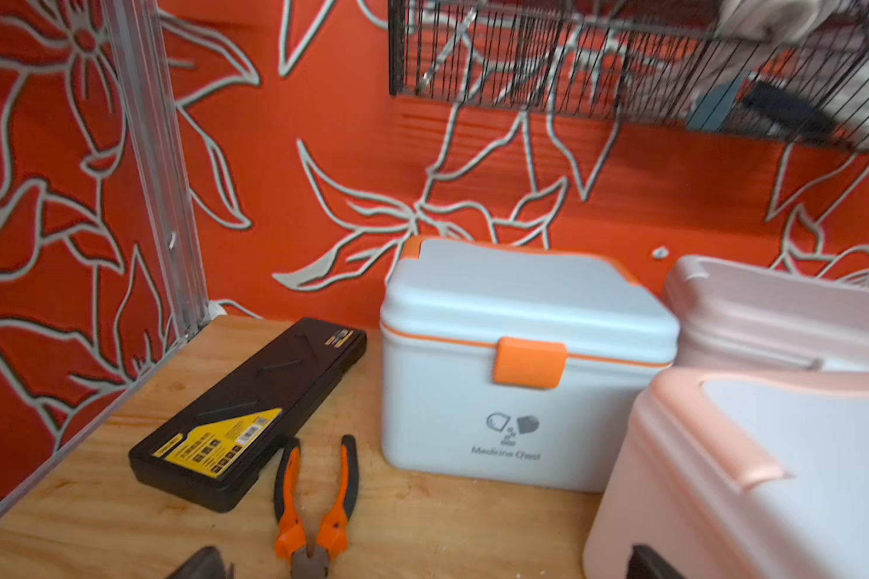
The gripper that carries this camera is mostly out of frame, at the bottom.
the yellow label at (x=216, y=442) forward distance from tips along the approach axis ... 0.18 m
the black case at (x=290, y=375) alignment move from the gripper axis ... 0.14 m left / 0.12 m down
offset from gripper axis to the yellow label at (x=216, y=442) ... 0.17 m left / 0.12 m down
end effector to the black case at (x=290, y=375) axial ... 0.27 m
